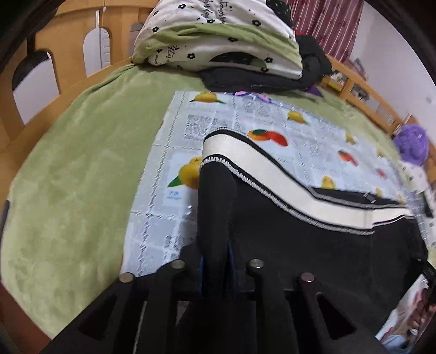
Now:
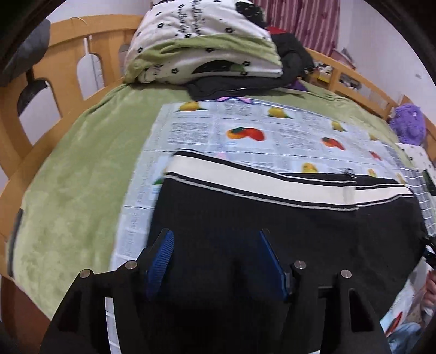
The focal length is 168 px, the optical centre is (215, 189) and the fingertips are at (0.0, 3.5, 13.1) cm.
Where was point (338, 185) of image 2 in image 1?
[360, 209]
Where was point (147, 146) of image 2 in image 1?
[158, 139]
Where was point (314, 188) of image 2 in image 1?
[340, 210]
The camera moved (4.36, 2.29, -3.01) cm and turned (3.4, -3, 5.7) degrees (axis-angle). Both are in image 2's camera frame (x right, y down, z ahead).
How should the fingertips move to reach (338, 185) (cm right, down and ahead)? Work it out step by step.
Match in image 1: (360, 209)
Lens distortion: too large to triangulate
Estimated depth ≈ 20.6 cm
Right of the camera ≈ 18.7 cm
Down from the camera ≈ -0.6 cm
Offset = (right, down, depth) - fingertips = (18.7, -0.6, 20.6) - (0.0, 3.5, 13.1) = (18.7, -4.1, 7.5) cm
Between the fingers? no
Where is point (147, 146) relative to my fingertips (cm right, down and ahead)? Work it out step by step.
Match in image 1: (158, 139)
Lens distortion: too large to triangulate
Estimated depth ≈ 29.9 cm
Right of the camera ≈ -13.2 cm
Down from the camera ≈ -8.3 cm
Offset = (right, down, depth) - fingertips = (-13.2, -8.3, 29.9) - (0.0, 3.5, 13.1) = (-13.2, -11.8, 16.8) cm
Between the fingers? no
